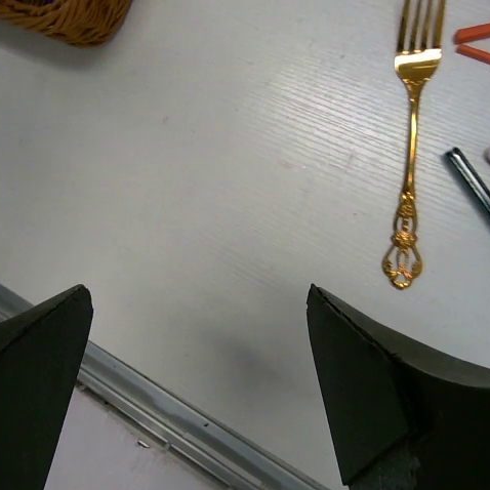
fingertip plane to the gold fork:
19.1 cm.
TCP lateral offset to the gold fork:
Right by 14.1 cm.
